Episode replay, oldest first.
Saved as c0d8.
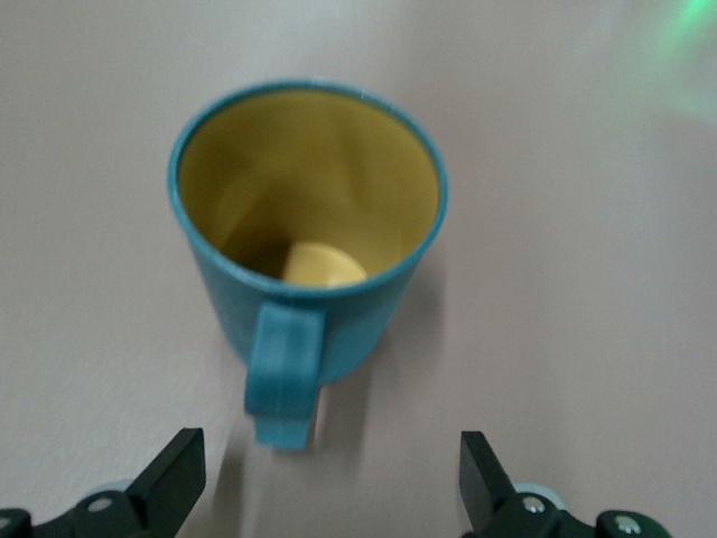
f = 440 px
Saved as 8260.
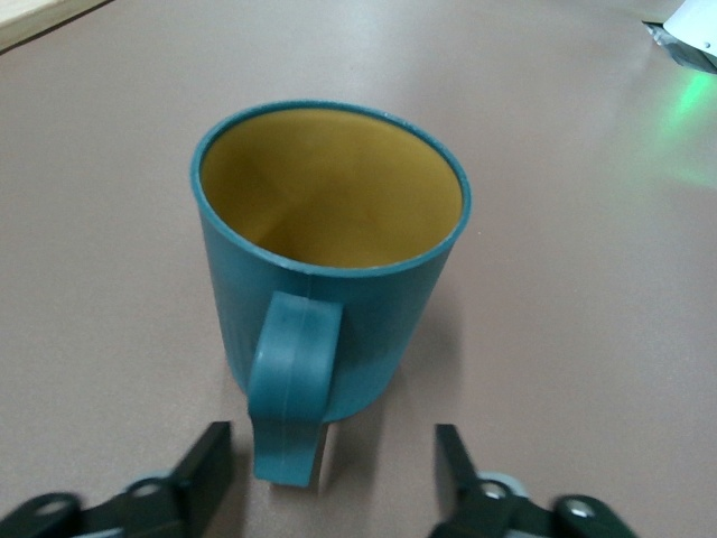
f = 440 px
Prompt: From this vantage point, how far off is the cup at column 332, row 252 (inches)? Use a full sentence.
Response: The camera sees the cup at column 332, row 252 at a depth of 8 in.

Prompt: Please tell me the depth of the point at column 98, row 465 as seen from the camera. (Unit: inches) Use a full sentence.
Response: Looking through the camera, the point at column 98, row 465 is about 6 in away.

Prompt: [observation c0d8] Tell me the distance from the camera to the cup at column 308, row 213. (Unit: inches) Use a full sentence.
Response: Relative to the camera, the cup at column 308, row 213 sits at a depth of 8 in.

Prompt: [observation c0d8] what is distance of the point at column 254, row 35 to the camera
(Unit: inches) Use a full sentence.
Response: The picture puts the point at column 254, row 35 at a depth of 12 in.

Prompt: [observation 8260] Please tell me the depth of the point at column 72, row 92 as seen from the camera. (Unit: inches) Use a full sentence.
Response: The distance between the lens and the point at column 72, row 92 is 12 in.

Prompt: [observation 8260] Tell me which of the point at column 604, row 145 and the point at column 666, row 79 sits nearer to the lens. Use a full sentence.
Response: Comparing how far the point at column 604, row 145 and the point at column 666, row 79 are from the camera, the nearer is the point at column 604, row 145.

